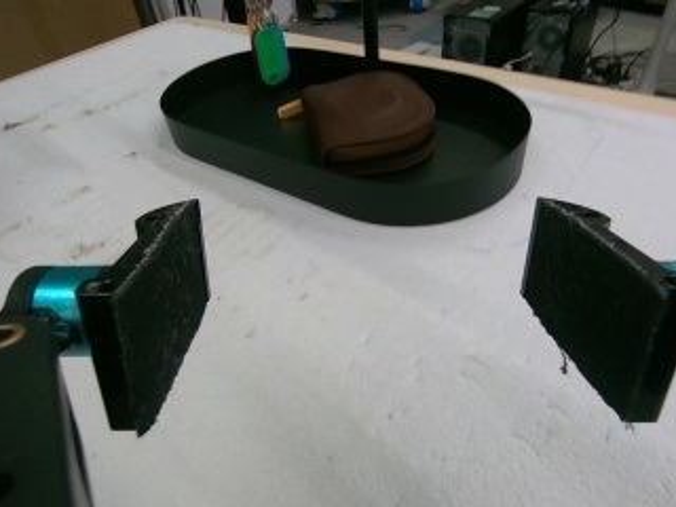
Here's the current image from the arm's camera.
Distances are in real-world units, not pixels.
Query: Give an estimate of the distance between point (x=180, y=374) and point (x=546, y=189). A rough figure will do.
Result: 230 millimetres
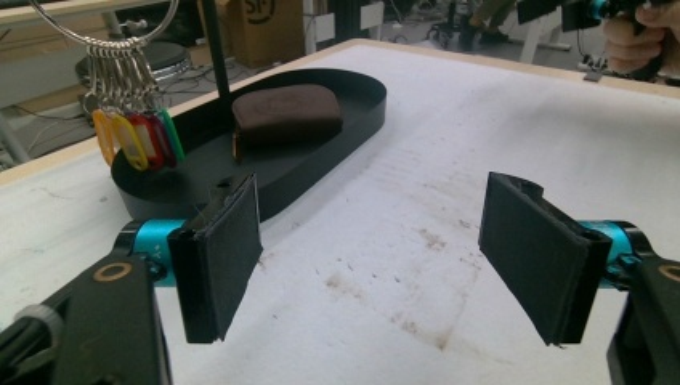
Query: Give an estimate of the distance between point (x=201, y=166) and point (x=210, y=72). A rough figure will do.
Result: 2409 millimetres
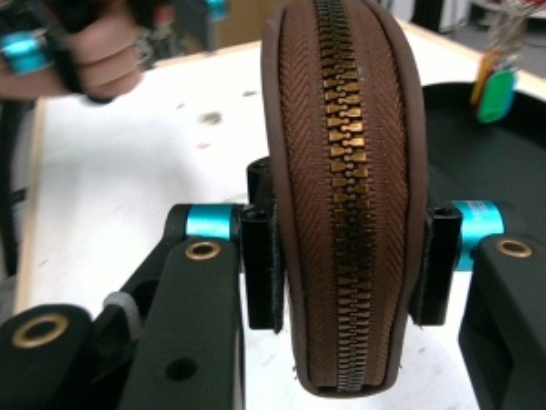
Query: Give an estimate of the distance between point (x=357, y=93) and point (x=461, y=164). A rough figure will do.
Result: 286 millimetres
